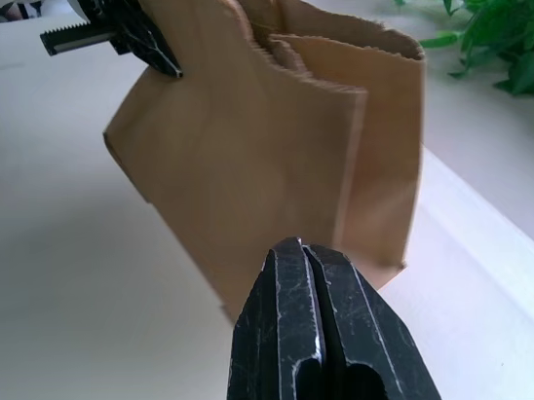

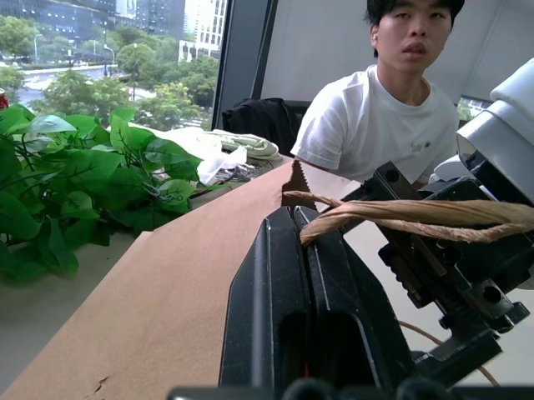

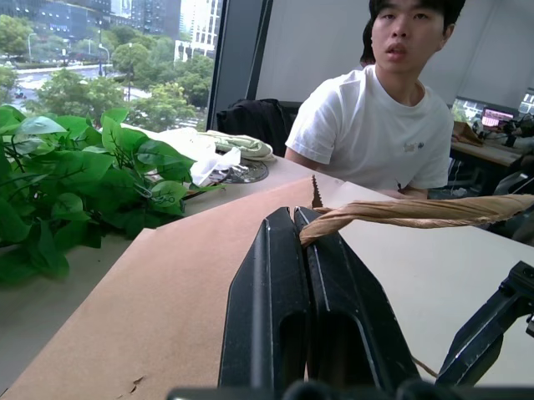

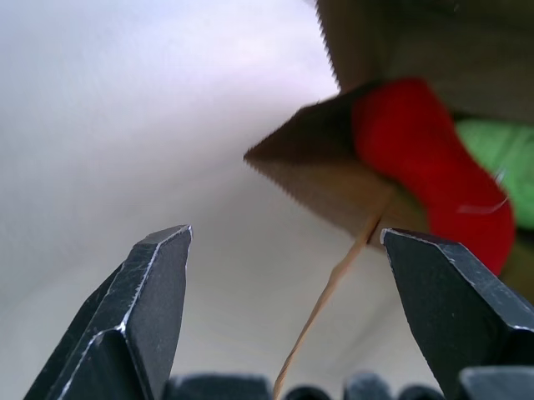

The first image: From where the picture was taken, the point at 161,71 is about 9.0 inches away.
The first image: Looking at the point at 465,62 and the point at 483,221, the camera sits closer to the point at 483,221.
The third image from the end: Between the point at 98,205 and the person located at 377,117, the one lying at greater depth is the person located at 377,117.
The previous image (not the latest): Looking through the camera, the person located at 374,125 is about 33.8 inches away.
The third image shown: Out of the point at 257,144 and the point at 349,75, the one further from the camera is the point at 349,75.
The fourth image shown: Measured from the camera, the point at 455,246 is 3.0 inches away.
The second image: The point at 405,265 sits 5.4 inches from the camera.
